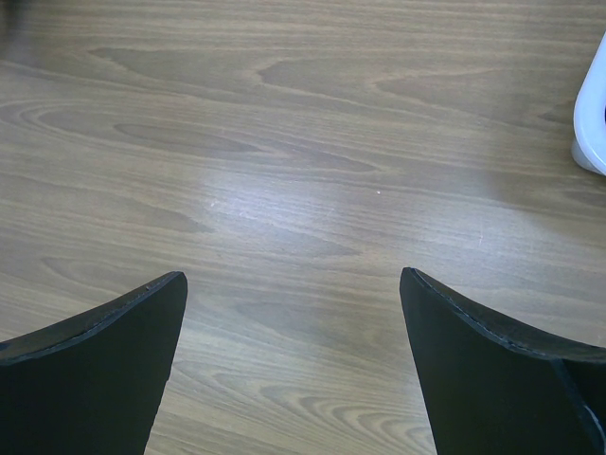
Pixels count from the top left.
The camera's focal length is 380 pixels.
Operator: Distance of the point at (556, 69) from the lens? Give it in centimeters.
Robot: 29
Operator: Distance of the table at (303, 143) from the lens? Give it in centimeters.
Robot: 33
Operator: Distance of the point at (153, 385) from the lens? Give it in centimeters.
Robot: 12
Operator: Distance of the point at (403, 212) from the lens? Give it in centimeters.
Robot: 31
